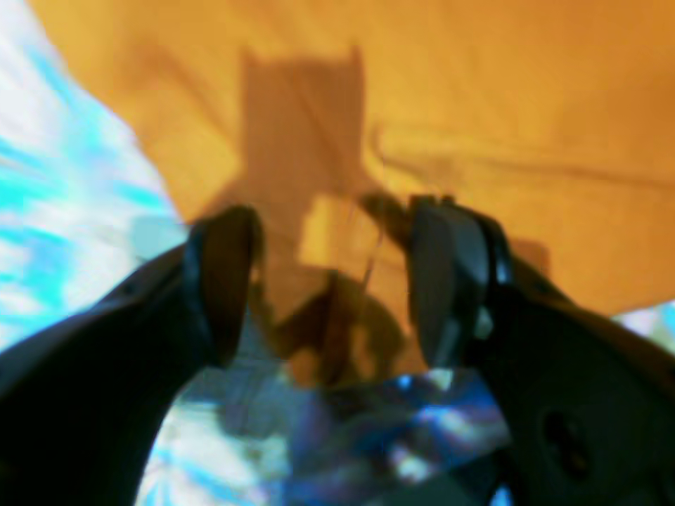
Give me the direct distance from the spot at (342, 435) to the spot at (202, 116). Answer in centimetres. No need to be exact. ~12 centimetres
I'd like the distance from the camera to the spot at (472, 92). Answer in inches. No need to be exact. ~5 inches
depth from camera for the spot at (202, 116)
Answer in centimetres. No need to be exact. ~12 centimetres
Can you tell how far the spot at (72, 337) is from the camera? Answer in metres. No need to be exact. ~0.06 metres
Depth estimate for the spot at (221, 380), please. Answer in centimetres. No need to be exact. ~15 centimetres
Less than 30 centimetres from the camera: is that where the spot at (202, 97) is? Yes
